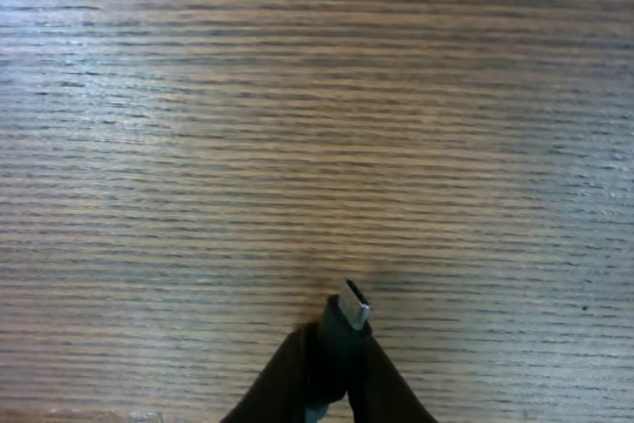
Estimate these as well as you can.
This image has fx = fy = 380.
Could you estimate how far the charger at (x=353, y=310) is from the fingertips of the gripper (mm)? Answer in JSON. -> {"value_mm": 16}
